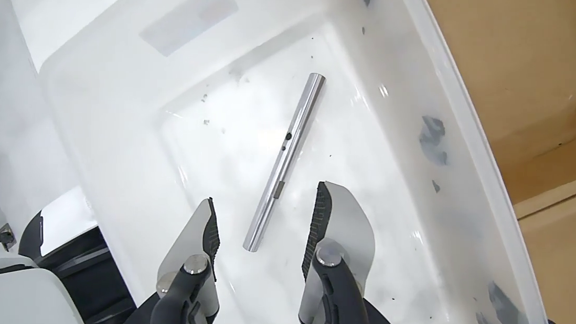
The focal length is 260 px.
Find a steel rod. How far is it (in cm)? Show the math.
Location: (286, 158)
Opposite edges: (248, 251), (318, 74)
Apparent span = √((318 − 248)² + (251 − 74)²) = 190 px
Physical span ≈ 16.1 cm
Distance = focal length × physical span ÷ apparent span = 260 × 16.1 ÷ 190 = 22.0 cm
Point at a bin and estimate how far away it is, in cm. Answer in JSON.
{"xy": [452, 100], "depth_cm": 10.2}
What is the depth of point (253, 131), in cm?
21.9
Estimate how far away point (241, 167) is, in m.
0.226
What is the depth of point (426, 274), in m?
0.198
